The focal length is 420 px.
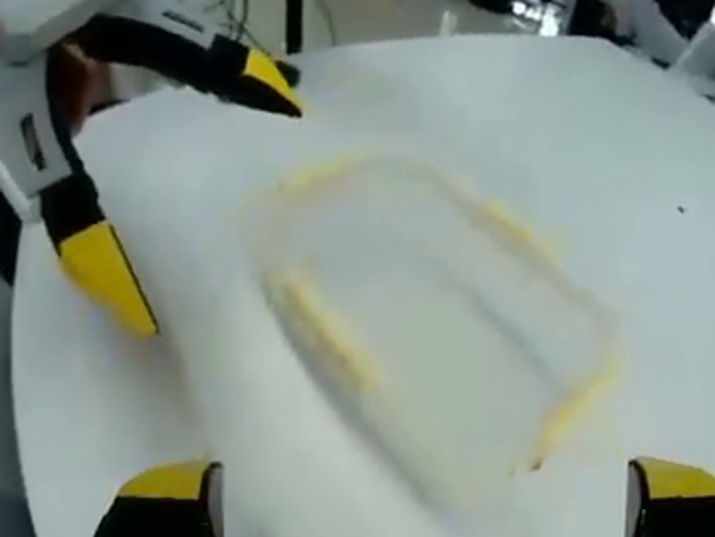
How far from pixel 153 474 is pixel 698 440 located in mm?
283

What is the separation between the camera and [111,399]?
0.682 feet

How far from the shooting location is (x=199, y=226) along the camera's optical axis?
11.88 inches

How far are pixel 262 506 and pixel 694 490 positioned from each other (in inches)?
7.01

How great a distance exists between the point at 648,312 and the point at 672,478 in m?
0.224

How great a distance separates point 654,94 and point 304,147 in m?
0.663

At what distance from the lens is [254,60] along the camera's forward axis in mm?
203

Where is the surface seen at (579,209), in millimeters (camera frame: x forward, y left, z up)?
(327, -192, 53)

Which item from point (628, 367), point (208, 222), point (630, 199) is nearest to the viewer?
point (628, 367)

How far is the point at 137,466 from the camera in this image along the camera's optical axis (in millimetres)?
184

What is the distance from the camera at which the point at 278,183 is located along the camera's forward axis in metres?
0.337

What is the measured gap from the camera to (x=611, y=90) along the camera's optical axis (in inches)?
21.73

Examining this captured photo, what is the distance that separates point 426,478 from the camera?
7.30 inches

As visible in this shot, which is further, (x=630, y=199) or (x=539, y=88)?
(x=539, y=88)

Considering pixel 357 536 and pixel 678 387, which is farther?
pixel 678 387

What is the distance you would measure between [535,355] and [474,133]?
0.844 ft

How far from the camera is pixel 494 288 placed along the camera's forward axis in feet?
0.871

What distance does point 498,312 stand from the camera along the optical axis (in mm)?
253

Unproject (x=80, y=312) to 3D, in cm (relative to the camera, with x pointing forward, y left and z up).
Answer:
(24.7, 19.6, -3.0)

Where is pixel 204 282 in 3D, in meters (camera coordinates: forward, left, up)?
(0.267, 0.102, -0.009)

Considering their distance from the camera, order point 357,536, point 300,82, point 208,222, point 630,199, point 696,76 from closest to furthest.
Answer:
point 357,536 → point 208,222 → point 630,199 → point 300,82 → point 696,76

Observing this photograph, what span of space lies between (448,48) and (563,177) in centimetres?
36.5
